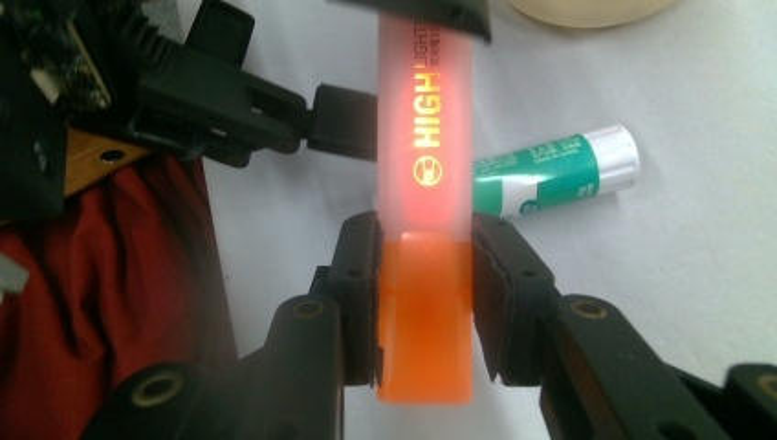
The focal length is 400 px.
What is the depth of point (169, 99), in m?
0.11
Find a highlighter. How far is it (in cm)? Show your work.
Position in the image: (424, 52)
Endpoints: (378, 208), (471, 208)
Span in pixels = 471 − 378 = 93 px
Actual span ≈ 1.9 cm
Depth = focal length × actual span ÷ span in pixels = 400 × 1.9 ÷ 93 = 8.2 cm
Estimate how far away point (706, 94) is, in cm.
15.9
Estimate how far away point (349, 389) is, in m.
0.17
